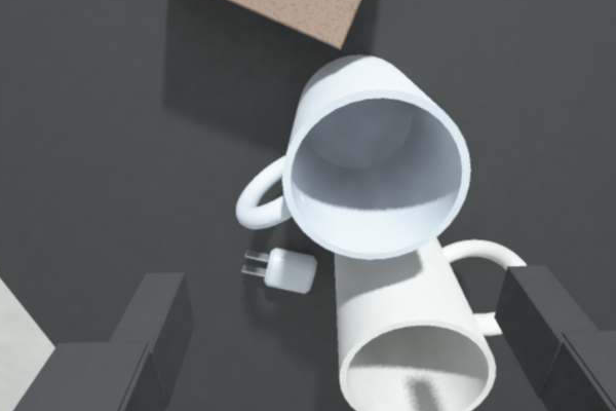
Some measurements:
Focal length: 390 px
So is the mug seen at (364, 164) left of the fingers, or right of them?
My answer: right.
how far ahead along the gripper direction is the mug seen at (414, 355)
Roughly 2.7 inches.
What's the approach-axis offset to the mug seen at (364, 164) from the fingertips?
5.1 inches more.
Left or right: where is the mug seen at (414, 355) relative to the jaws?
The answer is right.
